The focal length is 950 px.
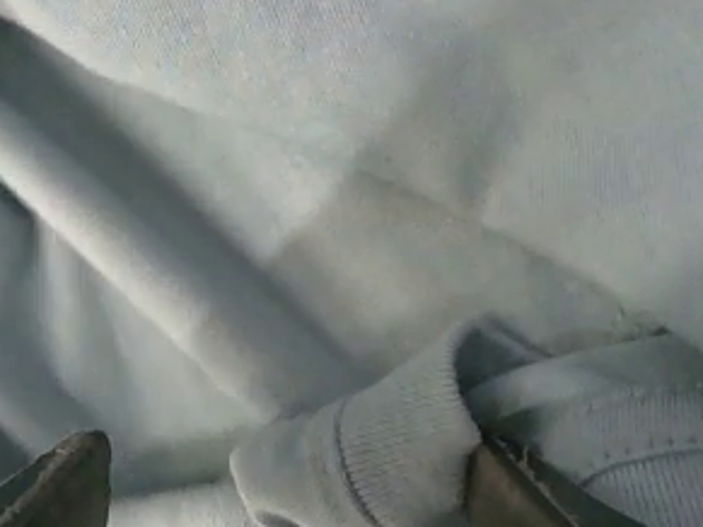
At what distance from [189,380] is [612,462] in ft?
0.255

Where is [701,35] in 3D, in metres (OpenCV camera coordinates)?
(0.042, -0.027, 0.118)

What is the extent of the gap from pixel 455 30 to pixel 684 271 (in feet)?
0.144

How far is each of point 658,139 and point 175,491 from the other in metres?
0.109

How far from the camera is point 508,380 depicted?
0.465 ft

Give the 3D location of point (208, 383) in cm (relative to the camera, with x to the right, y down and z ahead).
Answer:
(-2.6, 2.2, 17.0)

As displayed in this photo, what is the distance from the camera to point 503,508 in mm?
125

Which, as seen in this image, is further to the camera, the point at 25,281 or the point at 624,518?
the point at 25,281

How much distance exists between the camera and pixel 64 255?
0.580 ft

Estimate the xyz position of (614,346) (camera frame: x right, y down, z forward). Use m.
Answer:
(0.038, 0.012, 0.137)

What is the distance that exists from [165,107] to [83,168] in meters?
0.019

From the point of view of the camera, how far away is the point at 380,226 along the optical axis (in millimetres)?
148

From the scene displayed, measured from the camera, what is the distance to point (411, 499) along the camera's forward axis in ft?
0.469

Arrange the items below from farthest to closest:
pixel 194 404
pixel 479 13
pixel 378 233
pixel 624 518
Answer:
1. pixel 194 404
2. pixel 378 233
3. pixel 479 13
4. pixel 624 518

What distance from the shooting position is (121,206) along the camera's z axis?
162mm

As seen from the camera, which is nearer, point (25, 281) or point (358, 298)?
point (358, 298)

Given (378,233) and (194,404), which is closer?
(378,233)

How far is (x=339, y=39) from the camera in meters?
0.135

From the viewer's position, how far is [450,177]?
138 mm

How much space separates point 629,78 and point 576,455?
52mm

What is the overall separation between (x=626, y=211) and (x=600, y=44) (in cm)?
2.2

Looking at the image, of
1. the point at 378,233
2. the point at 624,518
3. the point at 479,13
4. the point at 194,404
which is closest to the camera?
the point at 624,518

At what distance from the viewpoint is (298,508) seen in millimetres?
151
